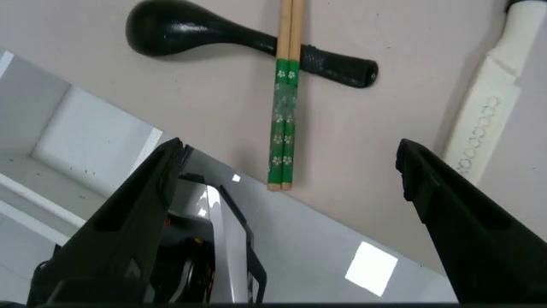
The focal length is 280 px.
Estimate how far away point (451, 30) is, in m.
0.20
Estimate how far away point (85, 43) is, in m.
0.20
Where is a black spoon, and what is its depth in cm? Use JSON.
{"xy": [172, 26], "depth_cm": 17.2}
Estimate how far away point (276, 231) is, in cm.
85.9
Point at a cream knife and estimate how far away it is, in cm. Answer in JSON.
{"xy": [492, 92], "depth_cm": 18.2}
